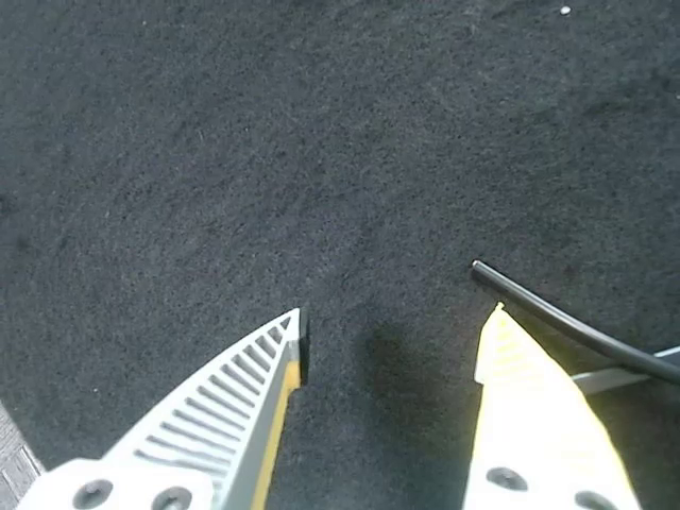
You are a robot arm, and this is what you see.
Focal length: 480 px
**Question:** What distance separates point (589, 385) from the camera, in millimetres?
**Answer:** 119 mm

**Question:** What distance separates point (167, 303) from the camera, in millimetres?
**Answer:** 156 mm

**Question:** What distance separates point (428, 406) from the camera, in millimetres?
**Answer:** 131 mm

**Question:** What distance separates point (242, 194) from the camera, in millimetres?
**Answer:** 151 mm

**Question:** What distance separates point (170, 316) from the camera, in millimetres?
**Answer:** 155 mm

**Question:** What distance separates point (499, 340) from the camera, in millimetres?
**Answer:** 110 mm

